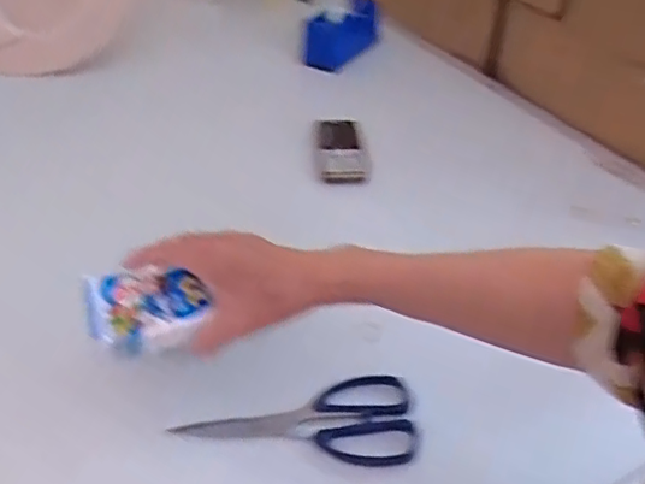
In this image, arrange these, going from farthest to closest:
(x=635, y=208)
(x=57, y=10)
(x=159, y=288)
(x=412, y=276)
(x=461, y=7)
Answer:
(x=461, y=7) → (x=57, y=10) → (x=635, y=208) → (x=159, y=288) → (x=412, y=276)

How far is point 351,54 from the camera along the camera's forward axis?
1159mm

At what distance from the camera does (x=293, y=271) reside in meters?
0.47

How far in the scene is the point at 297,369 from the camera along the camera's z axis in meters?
0.66

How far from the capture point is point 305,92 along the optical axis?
3.832ft

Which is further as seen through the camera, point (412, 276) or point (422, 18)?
point (422, 18)

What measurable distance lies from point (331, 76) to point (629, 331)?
86.0 centimetres

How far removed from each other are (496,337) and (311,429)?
0.554 feet

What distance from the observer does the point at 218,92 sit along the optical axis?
1.17 metres

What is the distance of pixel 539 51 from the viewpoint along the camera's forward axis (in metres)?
1.02

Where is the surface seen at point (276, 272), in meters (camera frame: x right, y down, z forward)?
(-0.032, 0.021, 0.474)

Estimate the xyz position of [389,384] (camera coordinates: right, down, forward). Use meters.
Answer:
(0.055, 0.118, 0.570)

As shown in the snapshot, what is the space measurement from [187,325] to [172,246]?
59 millimetres

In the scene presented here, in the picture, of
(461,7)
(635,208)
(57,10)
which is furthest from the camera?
(461,7)

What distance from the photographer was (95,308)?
50.6 centimetres

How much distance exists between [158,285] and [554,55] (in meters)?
0.73

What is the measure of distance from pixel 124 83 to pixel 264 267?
0.76 metres

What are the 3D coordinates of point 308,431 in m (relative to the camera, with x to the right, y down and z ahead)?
(-0.011, 0.148, 0.536)

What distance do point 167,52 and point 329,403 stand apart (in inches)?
30.64

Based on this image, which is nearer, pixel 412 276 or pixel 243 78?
pixel 412 276

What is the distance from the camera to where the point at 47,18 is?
1082 millimetres

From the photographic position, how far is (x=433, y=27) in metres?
1.37

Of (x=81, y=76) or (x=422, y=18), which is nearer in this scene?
(x=81, y=76)
